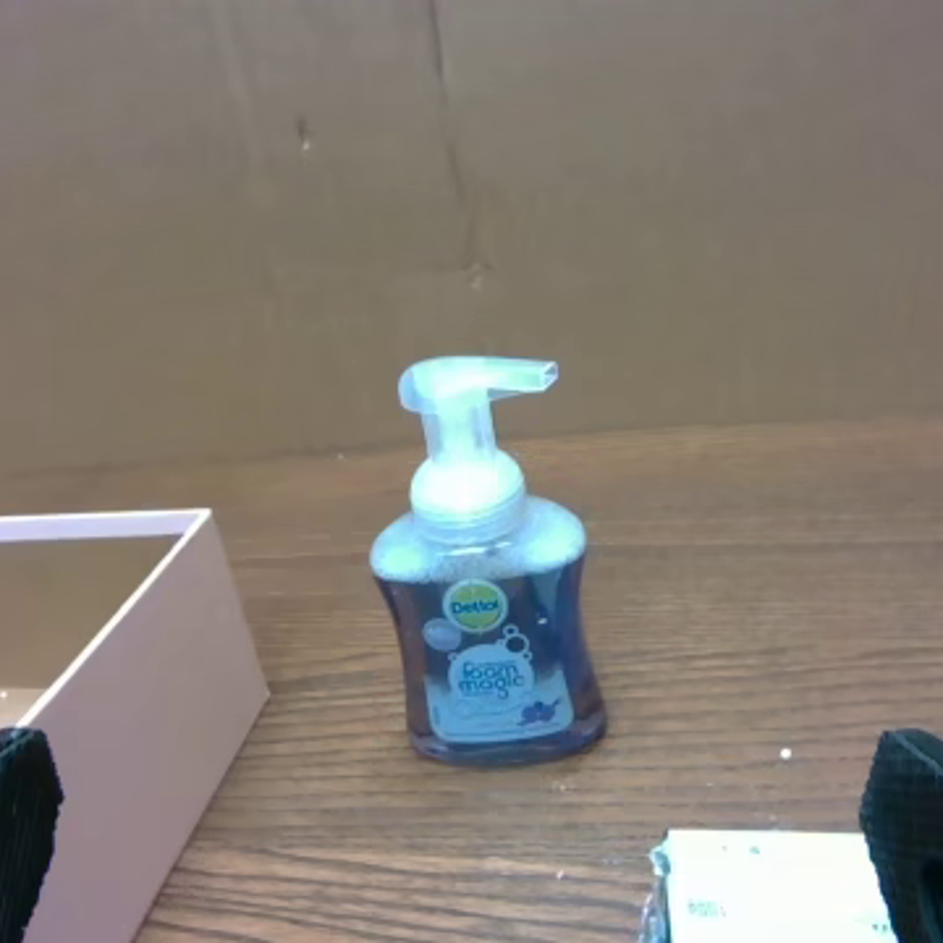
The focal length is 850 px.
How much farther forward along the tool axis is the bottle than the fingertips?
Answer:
20.0 cm
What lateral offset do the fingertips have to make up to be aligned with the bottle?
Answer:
Right by 0.9 cm
